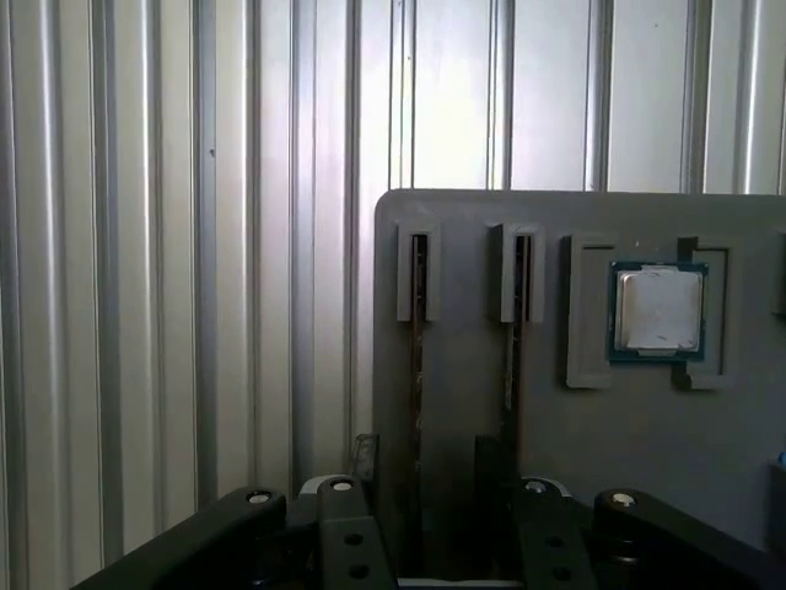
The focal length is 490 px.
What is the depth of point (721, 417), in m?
0.191
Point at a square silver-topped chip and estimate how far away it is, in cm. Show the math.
Location: (658, 298)
Edges: (657, 355), (661, 265)
Span in pixels = √((661 - 657)² + (355 - 265)²) = 90 px
True span ≈ 3.3 cm
Distance from the camera = focal length · true span / span in pixels = 490 · 3.3 / 90 = 18.0 cm
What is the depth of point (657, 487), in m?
0.192
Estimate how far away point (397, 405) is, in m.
0.190
